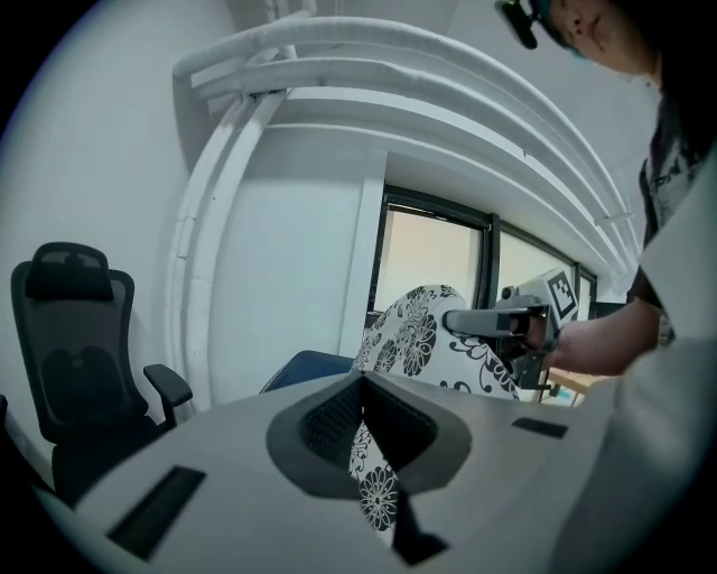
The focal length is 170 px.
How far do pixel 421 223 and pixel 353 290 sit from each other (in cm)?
76.4

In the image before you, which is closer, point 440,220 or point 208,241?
point 208,241

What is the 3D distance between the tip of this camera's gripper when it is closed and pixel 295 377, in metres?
0.544

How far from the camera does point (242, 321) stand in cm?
71.0

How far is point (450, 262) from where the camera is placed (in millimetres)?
1128

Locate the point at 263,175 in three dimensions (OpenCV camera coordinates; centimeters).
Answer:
(-49.4, -59.0, 71.9)

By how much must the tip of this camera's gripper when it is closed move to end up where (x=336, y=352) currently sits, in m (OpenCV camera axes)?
(-0.106, 0.236, 0.618)

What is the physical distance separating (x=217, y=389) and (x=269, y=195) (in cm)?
108.2

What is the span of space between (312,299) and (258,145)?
95.3 cm

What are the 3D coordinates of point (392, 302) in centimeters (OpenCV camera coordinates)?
(22.6, 9.3, 110.5)

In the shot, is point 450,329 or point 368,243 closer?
point 450,329

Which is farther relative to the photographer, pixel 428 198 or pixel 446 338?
pixel 428 198

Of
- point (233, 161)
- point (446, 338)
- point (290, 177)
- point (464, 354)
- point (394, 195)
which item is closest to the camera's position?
point (464, 354)

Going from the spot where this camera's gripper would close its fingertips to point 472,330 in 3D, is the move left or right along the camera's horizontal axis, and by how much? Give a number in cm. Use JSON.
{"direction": "right", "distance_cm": 12.2}

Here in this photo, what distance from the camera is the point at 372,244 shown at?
730mm

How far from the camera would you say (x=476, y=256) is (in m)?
1.144

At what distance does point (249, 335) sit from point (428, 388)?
86.0 cm

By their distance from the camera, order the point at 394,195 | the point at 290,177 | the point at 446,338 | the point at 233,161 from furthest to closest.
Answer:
1. the point at 394,195
2. the point at 290,177
3. the point at 233,161
4. the point at 446,338

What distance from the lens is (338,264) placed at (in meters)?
0.735

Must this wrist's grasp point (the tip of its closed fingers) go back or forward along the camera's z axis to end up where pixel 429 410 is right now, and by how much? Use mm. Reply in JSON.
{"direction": "back", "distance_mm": 52}

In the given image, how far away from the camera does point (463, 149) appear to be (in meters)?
0.779

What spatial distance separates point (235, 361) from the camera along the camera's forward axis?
70.5cm

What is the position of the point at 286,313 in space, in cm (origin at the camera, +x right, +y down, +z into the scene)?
(-32.4, 11.3, 72.1)

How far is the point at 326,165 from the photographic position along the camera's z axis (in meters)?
0.736

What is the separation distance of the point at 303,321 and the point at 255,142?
0.844 m

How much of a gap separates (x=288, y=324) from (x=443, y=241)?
3.684 feet

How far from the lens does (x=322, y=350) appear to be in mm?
726
